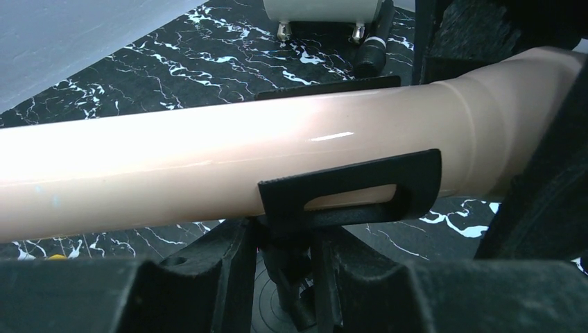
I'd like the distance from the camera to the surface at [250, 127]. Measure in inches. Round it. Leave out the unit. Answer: 3
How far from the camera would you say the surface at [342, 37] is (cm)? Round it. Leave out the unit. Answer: 52
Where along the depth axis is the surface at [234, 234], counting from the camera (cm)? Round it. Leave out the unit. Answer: 10
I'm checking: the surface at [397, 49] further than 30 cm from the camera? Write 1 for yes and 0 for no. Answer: 1
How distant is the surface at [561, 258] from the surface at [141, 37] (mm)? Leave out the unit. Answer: 627
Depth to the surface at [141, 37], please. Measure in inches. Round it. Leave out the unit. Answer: 21
